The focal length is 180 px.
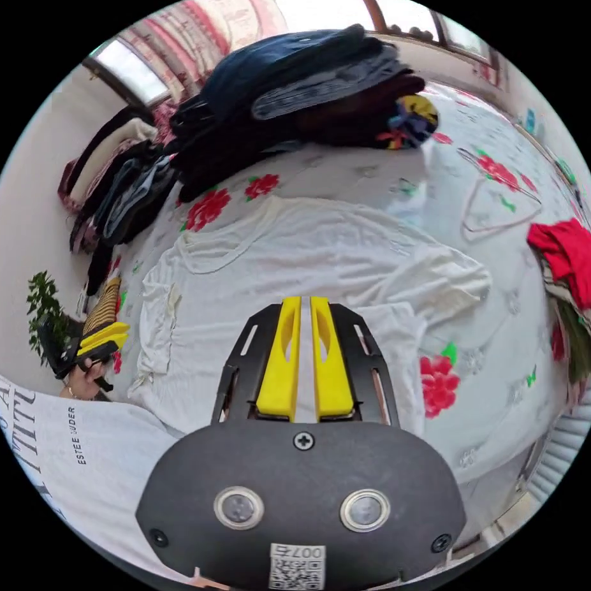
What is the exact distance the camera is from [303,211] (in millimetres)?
247

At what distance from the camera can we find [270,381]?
2.61 inches

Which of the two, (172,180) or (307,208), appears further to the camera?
(172,180)

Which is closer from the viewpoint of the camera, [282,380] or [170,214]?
[282,380]

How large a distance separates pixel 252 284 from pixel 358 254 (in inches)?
5.48

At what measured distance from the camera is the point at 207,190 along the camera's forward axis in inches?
14.36

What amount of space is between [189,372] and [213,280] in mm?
142

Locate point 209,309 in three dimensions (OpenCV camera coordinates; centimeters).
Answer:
(-12.5, 1.9, 24.4)

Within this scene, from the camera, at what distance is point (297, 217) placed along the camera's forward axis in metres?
0.245

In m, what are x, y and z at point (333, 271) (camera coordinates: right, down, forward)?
(0.044, -0.028, 0.202)

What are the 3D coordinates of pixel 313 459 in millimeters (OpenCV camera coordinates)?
(5, 46, 37)

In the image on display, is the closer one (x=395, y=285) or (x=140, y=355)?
(x=395, y=285)

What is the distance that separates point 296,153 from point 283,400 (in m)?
0.409

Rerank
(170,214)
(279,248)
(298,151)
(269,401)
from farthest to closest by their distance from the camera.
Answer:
(170,214) > (298,151) > (279,248) > (269,401)

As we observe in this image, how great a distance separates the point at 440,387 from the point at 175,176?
2.725 feet

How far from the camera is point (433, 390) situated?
0.133m

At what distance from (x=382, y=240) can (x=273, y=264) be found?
0.139 meters

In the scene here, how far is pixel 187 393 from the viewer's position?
215 millimetres

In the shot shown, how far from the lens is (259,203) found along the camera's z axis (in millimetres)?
283

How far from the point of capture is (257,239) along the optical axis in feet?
0.835

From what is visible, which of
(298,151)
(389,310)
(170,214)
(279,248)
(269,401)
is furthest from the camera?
(170,214)

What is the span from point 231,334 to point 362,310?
0.533 ft

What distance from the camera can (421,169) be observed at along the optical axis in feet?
0.691
